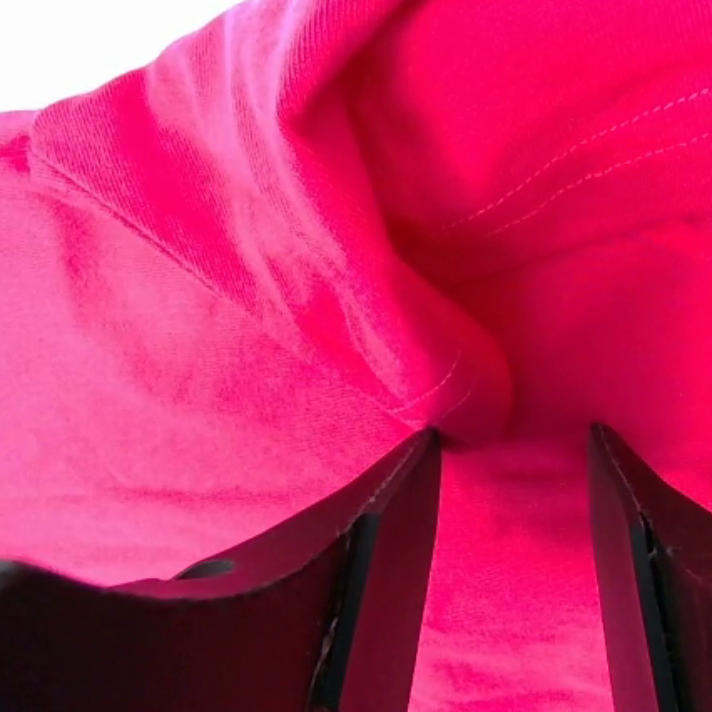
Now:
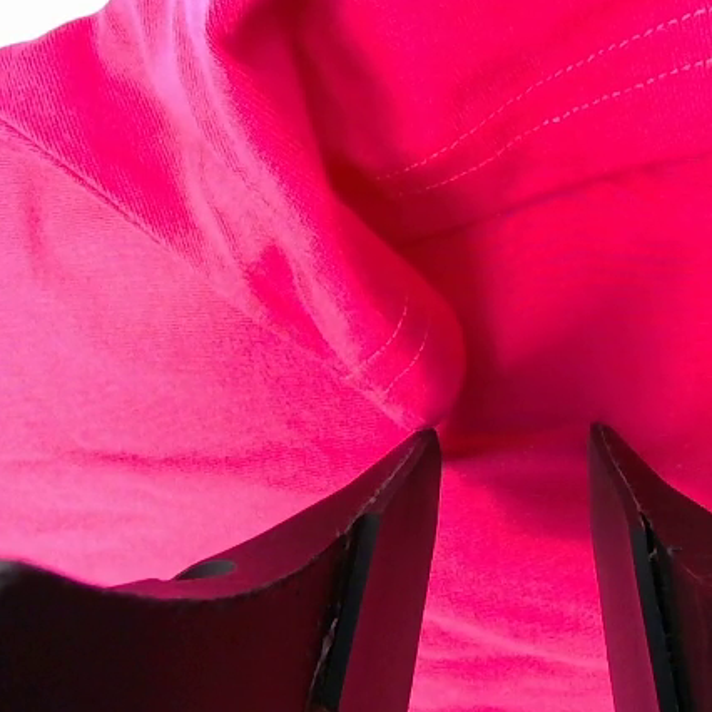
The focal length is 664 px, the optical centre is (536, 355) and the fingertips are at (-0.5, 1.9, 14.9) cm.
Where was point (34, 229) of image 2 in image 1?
[78, 275]
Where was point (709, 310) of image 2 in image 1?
out of view
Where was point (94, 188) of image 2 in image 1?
[149, 237]
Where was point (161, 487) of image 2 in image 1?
[204, 521]
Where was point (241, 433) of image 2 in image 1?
[281, 470]
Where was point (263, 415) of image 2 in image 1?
[301, 453]
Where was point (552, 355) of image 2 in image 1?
[586, 397]
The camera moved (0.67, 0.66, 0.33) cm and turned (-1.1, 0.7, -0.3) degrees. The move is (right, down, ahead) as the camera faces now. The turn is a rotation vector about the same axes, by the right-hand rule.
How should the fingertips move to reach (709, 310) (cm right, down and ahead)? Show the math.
In image 1: out of view, so can't triangulate
Estimated depth ≈ 13.0 cm
Right of the camera = (x − centre x) × depth / focal length = (709 − 536) × 13.0 / 664 = 3.4 cm
Down from the camera = (y − centre y) × depth / focal length = (310 − 355) × 13.0 / 664 = -0.9 cm
From the fingertips = (right, down, depth) − fingertips = (3.4, -0.9, 13.0) − (-0.5, 1.9, 14.9) = (3.9, -2.8, -1.9) cm
Is that point where the fingertips would close? no
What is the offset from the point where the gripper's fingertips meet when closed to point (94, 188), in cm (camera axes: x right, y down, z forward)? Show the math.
In image 1: (149, 237)
Lens distortion: small
Corrected for the turn = (149, 237) rotated by (1.1, -0.7, 0.3) degrees = (137, 221)
Disparity in x = 137 − 94 = 43 px
Pixels from centre = 137 − 536 = -399 px
Depth = (focal length × move right − pixels from centre × move ahead) / disparity = (664 × 0.67 − (-399) × 0.33) / 43 = (444.88 − (-131.67)) / 43 = 576.55 / 43 = 13.4 cm
Right of the camera ≈ -9.1 cm
Down from the camera ≈ -3.4 cm
From the fingertips = (right, down, depth) − fingertips = (-9.1, -3.4, 13.4) − (-0.5, 1.9, 14.9) = (-8.6, -5.3, -1.5) cm
Is that point where the fingertips would close? no
